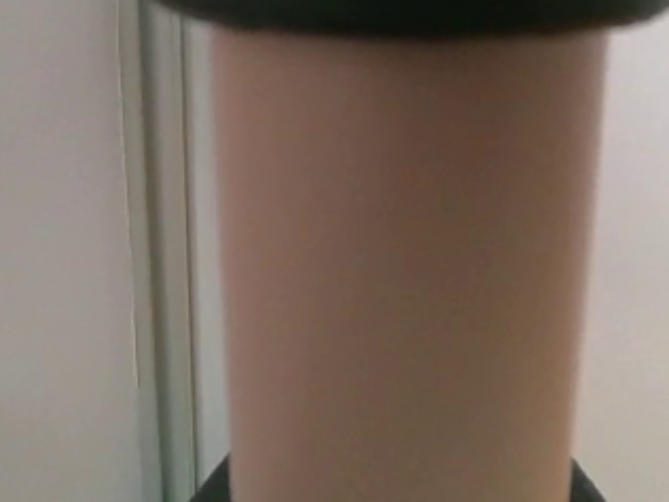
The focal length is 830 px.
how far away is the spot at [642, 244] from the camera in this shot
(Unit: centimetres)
Approx. 45.6 centimetres.
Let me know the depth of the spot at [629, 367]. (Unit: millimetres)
Approx. 491 millimetres.
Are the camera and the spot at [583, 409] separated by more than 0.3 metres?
Yes.
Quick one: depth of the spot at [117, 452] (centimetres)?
Approx. 48.8 centimetres.
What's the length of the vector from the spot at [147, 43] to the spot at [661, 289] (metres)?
Approx. 0.315 metres.
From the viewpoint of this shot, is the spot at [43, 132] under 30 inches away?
Yes.
